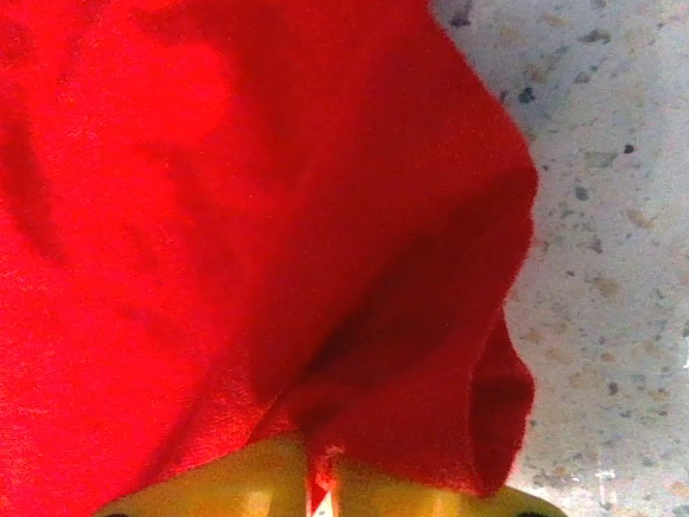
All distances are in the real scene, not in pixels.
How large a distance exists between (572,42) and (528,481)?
6.9cm

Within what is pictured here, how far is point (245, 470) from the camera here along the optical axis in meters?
0.074

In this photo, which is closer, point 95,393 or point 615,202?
point 615,202

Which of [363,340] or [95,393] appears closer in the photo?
[363,340]

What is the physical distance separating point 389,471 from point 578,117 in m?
0.054

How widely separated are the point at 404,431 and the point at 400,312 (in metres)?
0.019

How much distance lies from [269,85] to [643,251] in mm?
59

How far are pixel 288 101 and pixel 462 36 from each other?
0.088ft

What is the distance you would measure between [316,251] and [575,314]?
0.132 feet

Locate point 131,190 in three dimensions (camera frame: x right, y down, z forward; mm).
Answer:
(-38, -12, 95)

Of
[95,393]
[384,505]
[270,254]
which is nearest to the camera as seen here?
[384,505]

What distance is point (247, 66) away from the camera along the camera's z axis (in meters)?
0.083

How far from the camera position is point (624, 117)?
0.074m

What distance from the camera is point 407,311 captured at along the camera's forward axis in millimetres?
85

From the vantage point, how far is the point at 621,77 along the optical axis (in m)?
0.073

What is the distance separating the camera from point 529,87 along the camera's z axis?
0.076 meters

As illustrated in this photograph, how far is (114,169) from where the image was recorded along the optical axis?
9.4 centimetres

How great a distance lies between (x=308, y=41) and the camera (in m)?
0.080

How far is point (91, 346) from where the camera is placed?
10.8 centimetres

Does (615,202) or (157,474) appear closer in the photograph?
(615,202)

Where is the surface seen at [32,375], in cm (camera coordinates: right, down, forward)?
(-6.8, 2.6, 11.5)

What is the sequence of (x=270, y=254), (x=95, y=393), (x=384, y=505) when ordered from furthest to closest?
(x=95, y=393) > (x=270, y=254) > (x=384, y=505)

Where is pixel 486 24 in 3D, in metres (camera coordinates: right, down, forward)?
(0.019, -0.032, 0.075)
